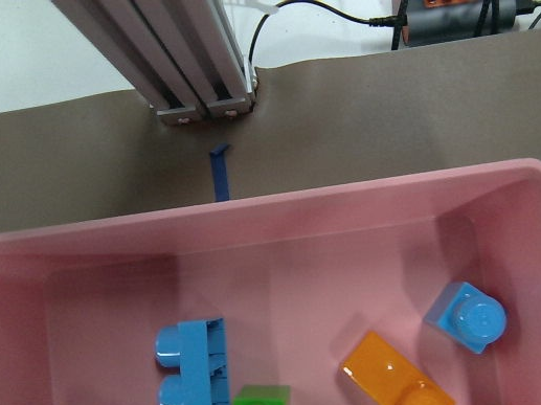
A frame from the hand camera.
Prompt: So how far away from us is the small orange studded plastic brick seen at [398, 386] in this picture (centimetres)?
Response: about 28.4 cm

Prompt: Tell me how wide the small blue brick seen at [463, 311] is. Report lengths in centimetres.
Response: about 3.3 cm

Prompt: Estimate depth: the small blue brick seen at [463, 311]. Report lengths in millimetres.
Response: about 270 mm

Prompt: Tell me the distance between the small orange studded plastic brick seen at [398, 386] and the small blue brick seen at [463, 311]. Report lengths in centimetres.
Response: about 5.9 cm

